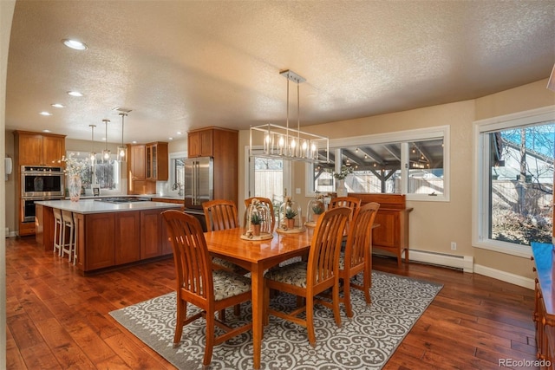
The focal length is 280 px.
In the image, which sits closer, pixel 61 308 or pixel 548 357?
pixel 548 357

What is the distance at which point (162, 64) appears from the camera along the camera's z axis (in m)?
2.78

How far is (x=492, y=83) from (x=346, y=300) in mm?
2993

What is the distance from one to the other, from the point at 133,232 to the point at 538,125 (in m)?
5.51

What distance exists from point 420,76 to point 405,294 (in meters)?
2.40

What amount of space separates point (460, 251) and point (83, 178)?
9.03 meters

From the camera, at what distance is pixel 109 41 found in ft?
7.59

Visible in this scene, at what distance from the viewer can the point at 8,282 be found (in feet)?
11.6

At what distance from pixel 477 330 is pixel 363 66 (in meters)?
2.58

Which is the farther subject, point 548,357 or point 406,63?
point 406,63

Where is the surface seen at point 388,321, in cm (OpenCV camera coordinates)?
(101, 123, 254)

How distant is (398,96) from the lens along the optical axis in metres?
3.75

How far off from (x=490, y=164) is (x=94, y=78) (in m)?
5.05

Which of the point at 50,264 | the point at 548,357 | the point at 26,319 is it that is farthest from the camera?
the point at 50,264

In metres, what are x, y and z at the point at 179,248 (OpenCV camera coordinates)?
(-0.73, 0.47, 2.08)

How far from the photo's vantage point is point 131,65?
280 centimetres

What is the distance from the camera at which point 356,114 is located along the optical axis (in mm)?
4781

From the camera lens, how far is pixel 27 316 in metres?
2.64

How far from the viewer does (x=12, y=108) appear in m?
4.39

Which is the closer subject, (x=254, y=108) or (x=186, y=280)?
(x=186, y=280)

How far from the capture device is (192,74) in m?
3.02

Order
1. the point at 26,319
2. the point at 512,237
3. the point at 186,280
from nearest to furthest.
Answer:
the point at 186,280 < the point at 26,319 < the point at 512,237

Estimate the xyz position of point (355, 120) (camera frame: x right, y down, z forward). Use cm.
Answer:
(142, -116, 509)
